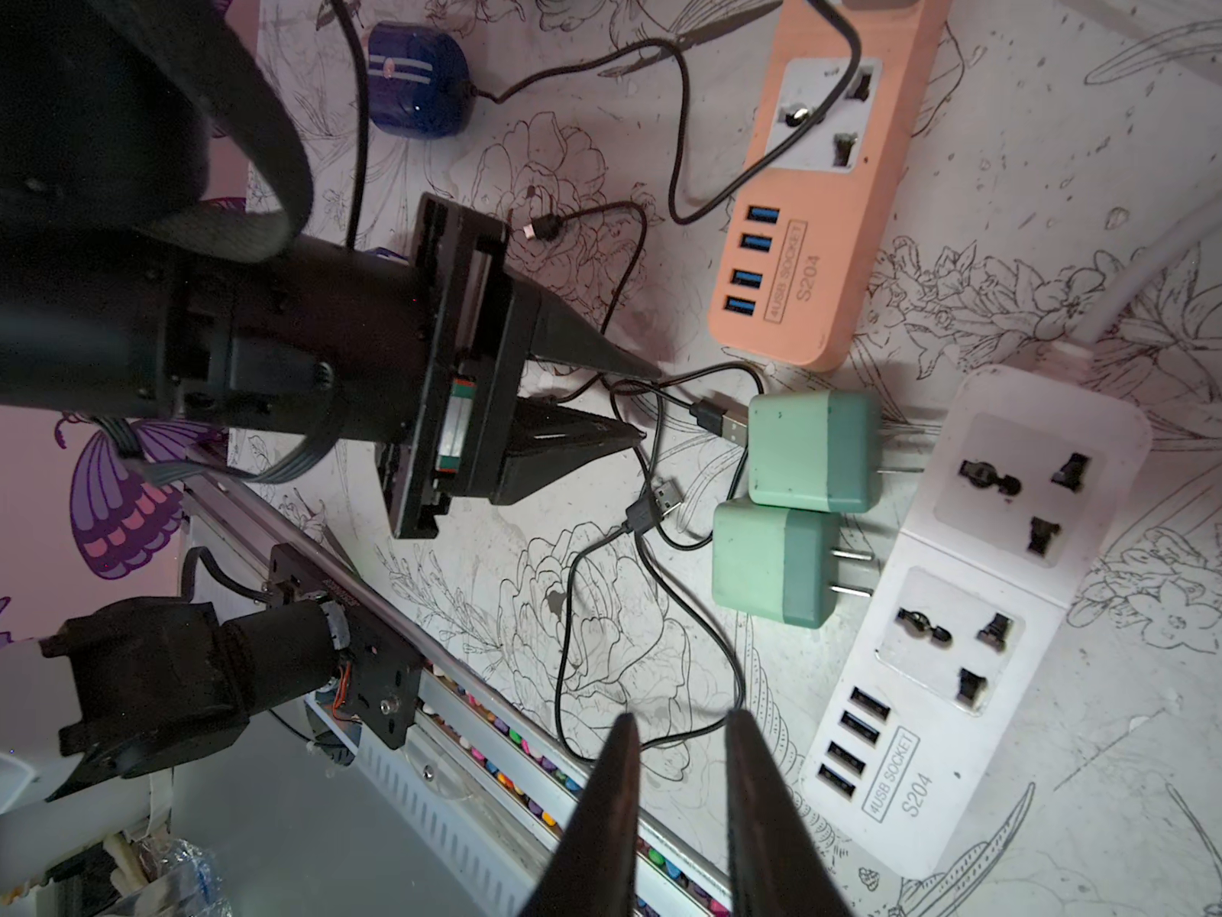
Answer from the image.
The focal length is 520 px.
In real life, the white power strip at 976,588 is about 17.1 centimetres long.
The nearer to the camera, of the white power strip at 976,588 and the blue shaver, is the white power strip.
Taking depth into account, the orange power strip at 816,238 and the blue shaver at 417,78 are 25.6 centimetres apart.
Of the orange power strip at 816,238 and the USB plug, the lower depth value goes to the orange power strip.
